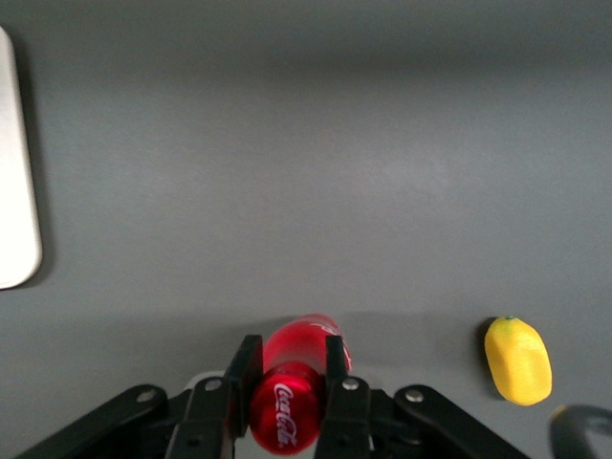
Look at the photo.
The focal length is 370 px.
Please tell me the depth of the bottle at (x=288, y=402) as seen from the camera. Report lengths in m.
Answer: approx. 0.122m
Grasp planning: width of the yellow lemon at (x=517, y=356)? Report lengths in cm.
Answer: approx. 5.1cm
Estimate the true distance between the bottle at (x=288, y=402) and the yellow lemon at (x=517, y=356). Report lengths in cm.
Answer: approx. 28.1cm
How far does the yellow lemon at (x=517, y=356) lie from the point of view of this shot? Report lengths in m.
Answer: approx. 0.322m
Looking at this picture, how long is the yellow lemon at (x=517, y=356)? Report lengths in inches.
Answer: approx. 3.1in
